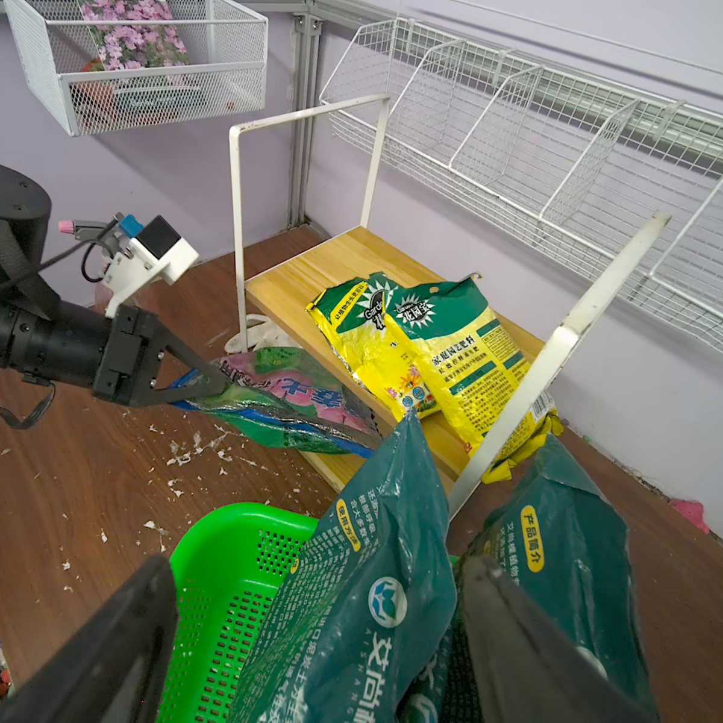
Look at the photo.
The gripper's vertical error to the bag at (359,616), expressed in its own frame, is 0.10 metres down.
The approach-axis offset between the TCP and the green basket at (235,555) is 0.22 metres.
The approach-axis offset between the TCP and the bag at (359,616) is 0.06 metres.
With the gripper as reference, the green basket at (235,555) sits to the left.
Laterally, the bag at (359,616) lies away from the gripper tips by 0.02 metres right.
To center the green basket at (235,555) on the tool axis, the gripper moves 0.08 metres left and 0.27 metres down.
